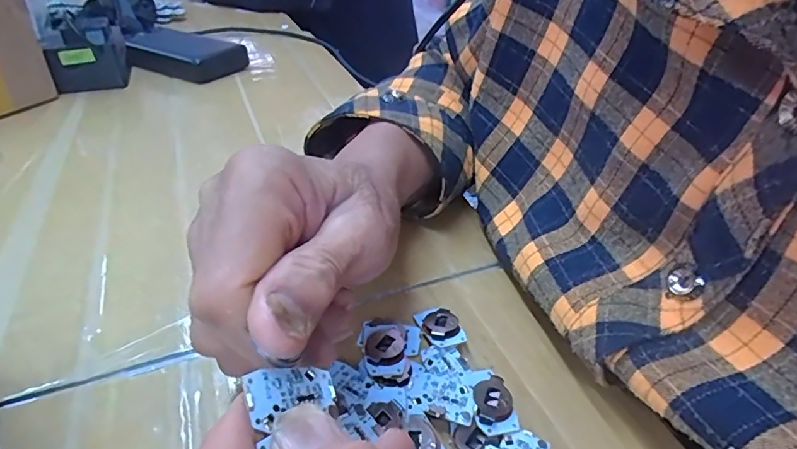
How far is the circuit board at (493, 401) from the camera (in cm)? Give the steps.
Edges: (490, 375), (506, 433)
Actual span ≈ 2.6 cm
Apparent span = √((506 − 490)² + (433 − 375)²) = 60 px
Focal length ≈ 490 px
Depth = focal length × actual span / apparent span = 490 × 2.6 / 60 = 21.2 cm
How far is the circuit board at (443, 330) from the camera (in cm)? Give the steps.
Edges: (430, 308), (450, 347)
Actual span ≈ 2.1 cm
Apparent span = √((450 − 430)² + (347 − 308)²) = 44 px
Depth = focal length × actual span / apparent span = 490 × 2.1 / 44 = 23.4 cm
